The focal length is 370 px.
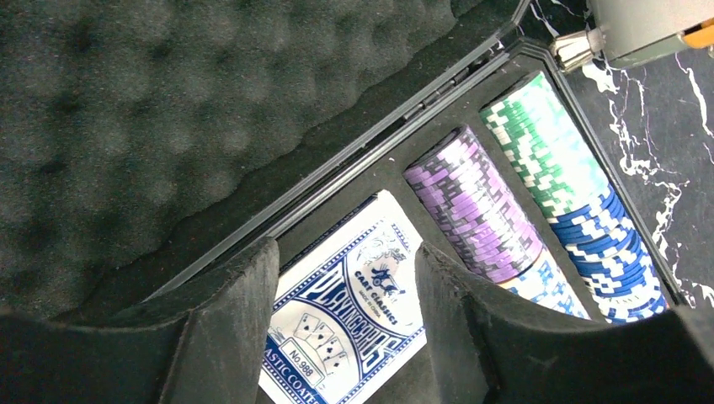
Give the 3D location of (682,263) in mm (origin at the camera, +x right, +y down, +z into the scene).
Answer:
(273, 48, 296)

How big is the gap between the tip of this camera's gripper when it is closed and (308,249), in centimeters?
1.5

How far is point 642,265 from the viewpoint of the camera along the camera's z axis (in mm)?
188

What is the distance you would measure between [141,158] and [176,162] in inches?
0.44

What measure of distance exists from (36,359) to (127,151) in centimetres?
9.4

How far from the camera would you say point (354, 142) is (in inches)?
6.14

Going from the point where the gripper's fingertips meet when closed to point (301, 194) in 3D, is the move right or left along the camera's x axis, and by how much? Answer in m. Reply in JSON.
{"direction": "left", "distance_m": 0.018}

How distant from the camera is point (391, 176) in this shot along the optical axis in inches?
6.49

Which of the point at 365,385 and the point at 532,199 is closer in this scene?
the point at 365,385

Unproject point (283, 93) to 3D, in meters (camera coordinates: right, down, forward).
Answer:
(-0.027, -0.044, 0.144)

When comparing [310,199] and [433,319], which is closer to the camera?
[433,319]

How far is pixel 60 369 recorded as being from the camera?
0.045m

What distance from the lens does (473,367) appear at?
84 millimetres

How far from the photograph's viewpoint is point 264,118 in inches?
5.70

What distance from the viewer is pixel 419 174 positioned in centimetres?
16.0

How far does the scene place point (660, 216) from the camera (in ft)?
0.944

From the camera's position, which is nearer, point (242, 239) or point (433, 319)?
point (433, 319)

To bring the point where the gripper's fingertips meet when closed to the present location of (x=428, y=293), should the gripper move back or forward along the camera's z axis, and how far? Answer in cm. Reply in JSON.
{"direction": "back", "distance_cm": 1.8}

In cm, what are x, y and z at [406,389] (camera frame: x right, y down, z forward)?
(2.6, 8.4, 16.6)

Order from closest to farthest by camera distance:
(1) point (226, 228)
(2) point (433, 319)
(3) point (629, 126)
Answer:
(2) point (433, 319)
(1) point (226, 228)
(3) point (629, 126)

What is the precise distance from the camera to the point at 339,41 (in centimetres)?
14.9

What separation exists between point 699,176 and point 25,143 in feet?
1.419

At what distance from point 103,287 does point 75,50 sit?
3.29 inches

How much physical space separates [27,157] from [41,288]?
0.049m

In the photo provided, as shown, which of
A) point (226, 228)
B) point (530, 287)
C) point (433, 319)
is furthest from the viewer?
point (530, 287)

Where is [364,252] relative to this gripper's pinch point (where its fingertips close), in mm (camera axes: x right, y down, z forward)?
(9, 2, 4)

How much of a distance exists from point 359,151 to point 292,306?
7.1 cm
